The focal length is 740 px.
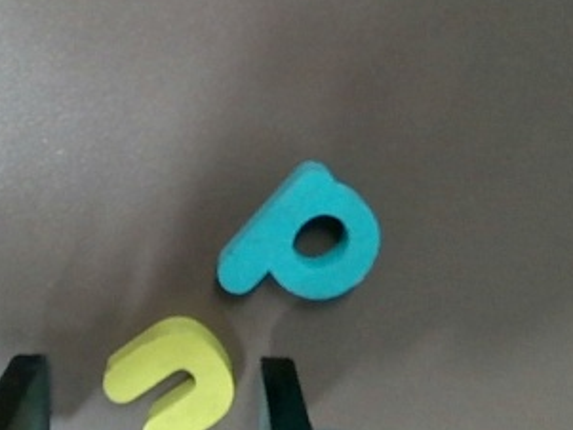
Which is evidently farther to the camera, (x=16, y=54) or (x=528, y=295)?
(x=528, y=295)

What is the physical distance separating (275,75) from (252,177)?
0.072 feet

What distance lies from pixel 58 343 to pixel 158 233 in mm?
34

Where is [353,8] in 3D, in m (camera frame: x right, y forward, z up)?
(0.013, 0.149, 0.042)

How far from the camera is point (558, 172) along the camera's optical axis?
0.16 m

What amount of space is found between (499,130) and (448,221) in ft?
0.07

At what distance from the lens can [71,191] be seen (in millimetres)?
152

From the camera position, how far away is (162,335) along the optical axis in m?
0.16

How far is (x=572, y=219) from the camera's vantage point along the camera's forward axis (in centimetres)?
16.5

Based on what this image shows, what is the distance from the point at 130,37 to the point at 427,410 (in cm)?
10.4

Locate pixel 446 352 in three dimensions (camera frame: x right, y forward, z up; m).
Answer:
(0.034, 0.170, -0.030)

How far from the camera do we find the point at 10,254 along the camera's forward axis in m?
0.15

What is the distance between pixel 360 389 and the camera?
17.0 cm

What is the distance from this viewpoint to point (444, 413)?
0.17 m

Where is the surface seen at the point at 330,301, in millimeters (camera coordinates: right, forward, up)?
(9, 164, -18)

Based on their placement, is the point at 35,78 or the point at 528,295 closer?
the point at 35,78

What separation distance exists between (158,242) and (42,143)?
0.106 ft

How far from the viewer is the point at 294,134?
0.15 m

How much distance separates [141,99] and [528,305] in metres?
0.09

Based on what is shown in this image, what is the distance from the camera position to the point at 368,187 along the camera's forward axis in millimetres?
159
